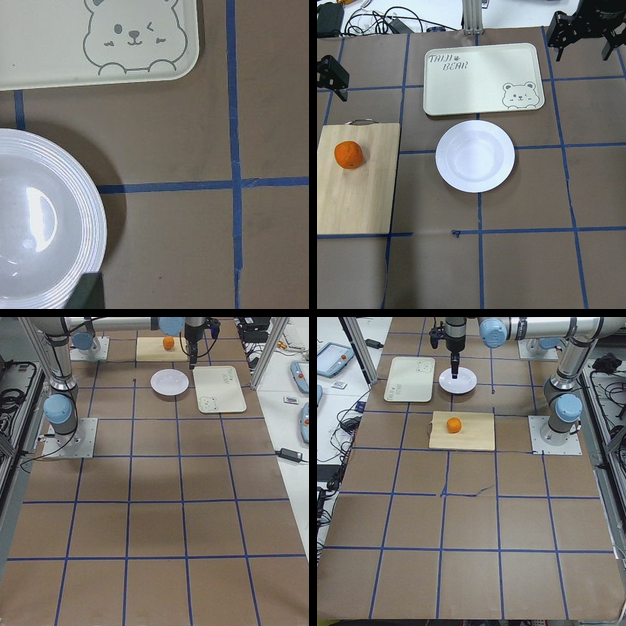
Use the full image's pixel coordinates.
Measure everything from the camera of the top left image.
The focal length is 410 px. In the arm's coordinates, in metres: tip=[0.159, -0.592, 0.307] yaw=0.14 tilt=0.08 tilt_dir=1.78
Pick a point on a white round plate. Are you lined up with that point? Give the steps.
White round plate: at (5, 223)
Where the gripper would land: (207, 174)
Gap right in the image ≈ -0.238 m
Gap up in the image ≈ -0.053 m
Image right, in the arm's axes = (cos(yaw), sin(yaw)) = (cos(0.14), sin(0.14)) = (0.990, 0.140)
Image up, in the arm's axes = (-sin(yaw), cos(yaw)) = (-0.140, 0.990)
Move = gap right × image right + gap up × image up = -0.238 × (0.990, 0.140) + (-0.053) × (-0.140, 0.990) = (-0.228, -0.086) m
New position = tip + move = (0.159, -0.592) + (-0.228, -0.086) = (-0.069, -0.678) m
Distance to move = √((-0.228)² + (-0.086)²) = 0.244 m
Lined up (within 0.02 m)? 0.244 ≥ 0.02, so no
